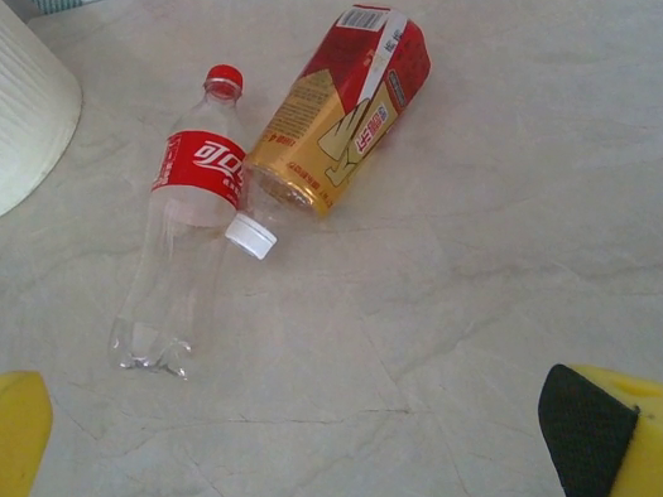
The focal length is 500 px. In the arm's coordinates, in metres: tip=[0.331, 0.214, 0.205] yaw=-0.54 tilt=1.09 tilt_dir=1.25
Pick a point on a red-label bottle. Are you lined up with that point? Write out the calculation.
Red-label bottle: at (186, 236)
Going straight down, the gripper lands at: (448, 477)
Offset right in the picture ≈ -0.136 m
Offset up in the picture ≈ 0.141 m
Picture right, in the arm's axes = (cos(yaw), sin(yaw)) = (cos(-0.54), sin(-0.54)) = (0.858, -0.514)
Picture up, in the arm's axes = (-sin(yaw), cos(yaw)) = (0.514, 0.858)
Move = offset right · picture right + offset up · picture up = -0.136 · (0.858, -0.514) + 0.141 · (0.514, 0.858) = (-0.044, 0.191) m
Target = tip + move = (0.331, 0.214) + (-0.044, 0.191) = (0.287, 0.405) m
Distance to move = √((-0.044)² + 0.191²) = 0.196 m
Lined up (within 0.02 m)? 0.196 ≥ 0.02, so no
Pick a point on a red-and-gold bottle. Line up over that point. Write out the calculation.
Red-and-gold bottle: at (337, 111)
Going straight down, the gripper lands at: (448, 477)
Offset right in the picture ≈ -0.023 m
Offset up in the picture ≈ 0.195 m
Picture right, in the arm's axes = (cos(yaw), sin(yaw)) = (cos(-0.54), sin(-0.54)) = (0.858, -0.514)
Picture up, in the arm's axes = (-sin(yaw), cos(yaw)) = (0.514, 0.858)
Move = offset right · picture right + offset up · picture up = -0.023 · (0.858, -0.514) + 0.195 · (0.514, 0.858) = (0.080, 0.179) m
Target = tip + move = (0.331, 0.214) + (0.080, 0.179) = (0.411, 0.393) m
Distance to move = √(0.080² + 0.179²) = 0.196 m
Lined up to begin with (within 0.02 m)? 0.196 ≥ 0.02, so no
